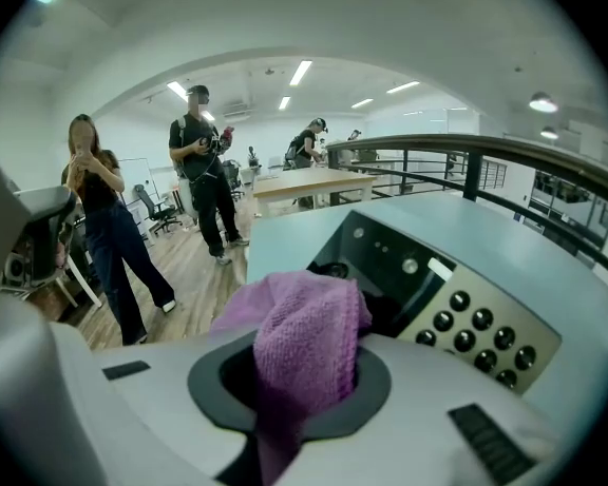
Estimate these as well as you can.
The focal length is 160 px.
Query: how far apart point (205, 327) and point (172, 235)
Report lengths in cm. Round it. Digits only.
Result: 250
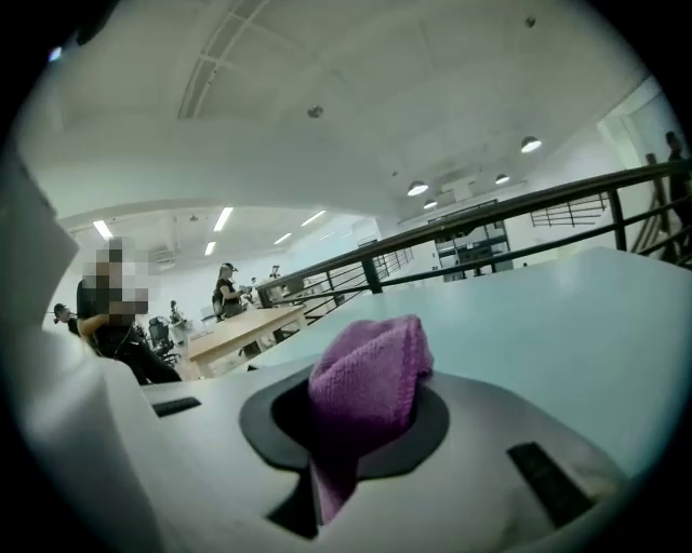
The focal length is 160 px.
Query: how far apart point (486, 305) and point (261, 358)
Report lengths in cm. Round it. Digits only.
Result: 67
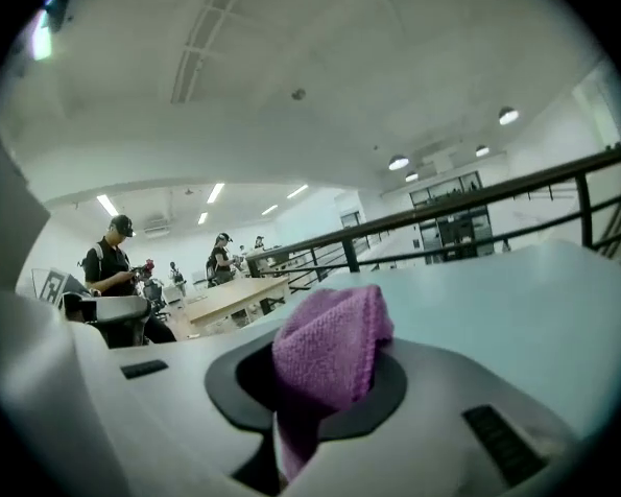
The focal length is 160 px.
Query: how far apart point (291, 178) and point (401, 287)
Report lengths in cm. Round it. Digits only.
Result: 285
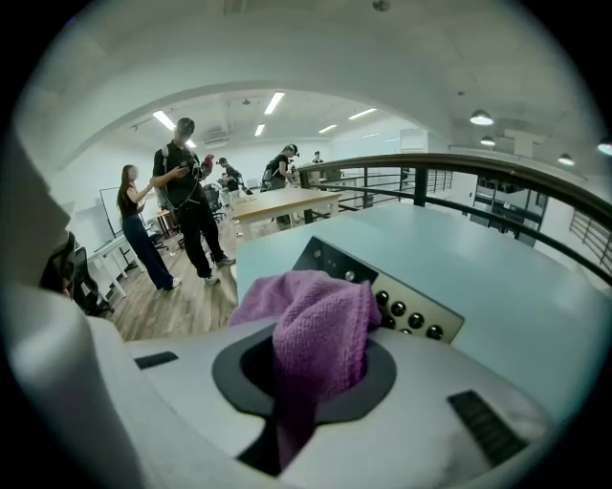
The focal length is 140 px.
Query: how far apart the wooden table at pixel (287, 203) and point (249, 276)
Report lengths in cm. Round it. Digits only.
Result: 74
